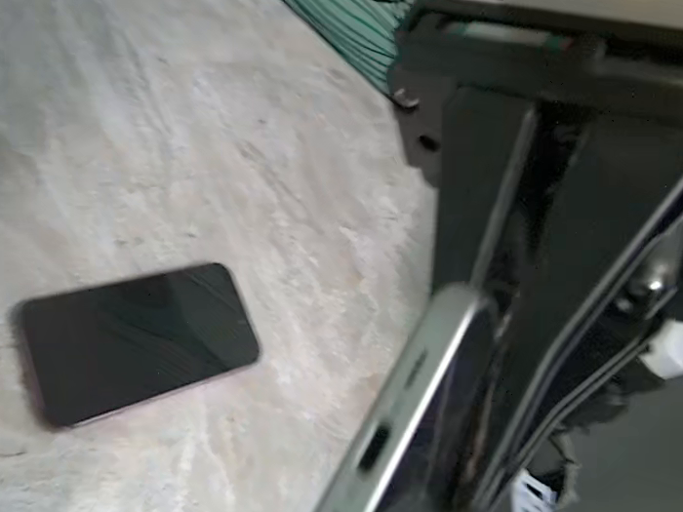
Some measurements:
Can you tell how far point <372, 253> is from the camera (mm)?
568 mm from the camera.
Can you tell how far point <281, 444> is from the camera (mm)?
432 mm from the camera.
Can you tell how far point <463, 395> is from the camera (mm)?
124 mm from the camera.
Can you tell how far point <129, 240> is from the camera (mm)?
423 mm from the camera.
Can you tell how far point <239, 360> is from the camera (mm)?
427 mm from the camera.
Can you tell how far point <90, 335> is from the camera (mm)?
372 mm from the camera.
